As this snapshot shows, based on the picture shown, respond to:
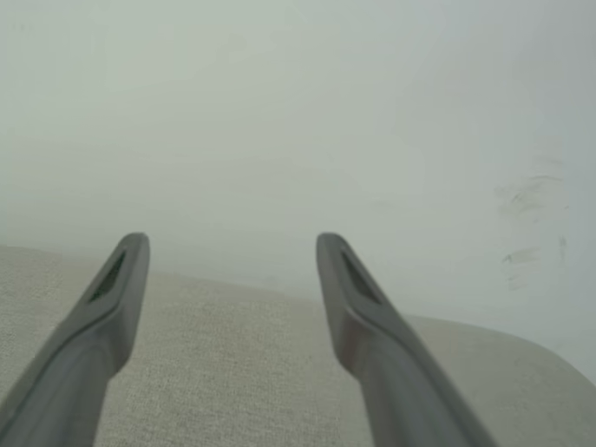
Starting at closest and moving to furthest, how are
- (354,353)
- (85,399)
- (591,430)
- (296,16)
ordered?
(85,399)
(354,353)
(591,430)
(296,16)

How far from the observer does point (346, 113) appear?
1.954 feet

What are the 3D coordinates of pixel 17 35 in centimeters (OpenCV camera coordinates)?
(-39.6, -27.0, 53.9)

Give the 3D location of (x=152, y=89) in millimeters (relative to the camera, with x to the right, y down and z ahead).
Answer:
(-205, -190, 573)

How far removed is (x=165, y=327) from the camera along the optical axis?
383 millimetres

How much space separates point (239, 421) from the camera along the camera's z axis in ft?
0.992

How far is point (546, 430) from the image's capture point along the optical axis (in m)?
0.381

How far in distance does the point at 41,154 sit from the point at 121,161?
0.133 m

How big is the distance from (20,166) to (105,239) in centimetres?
17.8

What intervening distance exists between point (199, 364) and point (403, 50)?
459 millimetres

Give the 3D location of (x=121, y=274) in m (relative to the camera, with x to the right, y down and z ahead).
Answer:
(-0.038, 0.011, 0.087)

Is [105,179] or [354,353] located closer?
[354,353]

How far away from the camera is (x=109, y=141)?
599 millimetres

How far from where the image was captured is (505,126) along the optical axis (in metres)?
0.610

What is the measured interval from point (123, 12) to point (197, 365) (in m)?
0.471

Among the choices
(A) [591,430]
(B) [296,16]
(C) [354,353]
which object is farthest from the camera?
(B) [296,16]

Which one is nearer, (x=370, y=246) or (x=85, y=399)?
(x=85, y=399)

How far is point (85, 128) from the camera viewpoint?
59.2 cm

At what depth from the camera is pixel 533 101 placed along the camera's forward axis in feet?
1.959

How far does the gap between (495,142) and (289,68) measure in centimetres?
29.7

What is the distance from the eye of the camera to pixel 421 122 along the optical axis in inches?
23.78

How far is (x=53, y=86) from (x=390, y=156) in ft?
1.632

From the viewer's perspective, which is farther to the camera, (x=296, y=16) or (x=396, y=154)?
(x=396, y=154)
